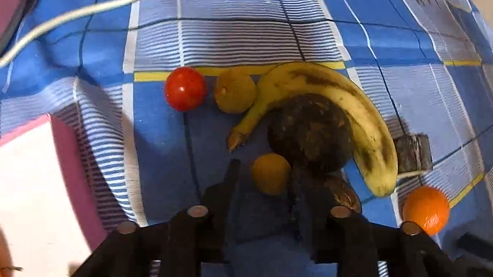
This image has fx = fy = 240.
[request] If you convert top-origin pixel y to y-up coordinates using y' = height - y, which has the larger y', the small yellow fruit at (271, 173) or the small greenish-yellow fruit at (235, 92)?
[reply] The small greenish-yellow fruit
[request] After a horizontal flip of the picture, which one should I tell a viewer is the leftmost, the dark cut chunk or the small greenish-yellow fruit at (235, 92)?
[reply] The dark cut chunk
[request] If the small greenish-yellow fruit at (235, 92) rolls and bumps the dark cut chunk, does the dark cut chunk get pushed right or left as the camera sees it?
[reply] Right
[request] After a pan to centre the spotted banana that stops halfway, on which side of centre does the spotted banana remain, left or right?
[reply] Right
[request] Splitting the photo down the middle, which half would be safe to throw away if the part of the pink-rimmed tray at (73, 167) is needed, right or left?
[reply] Right
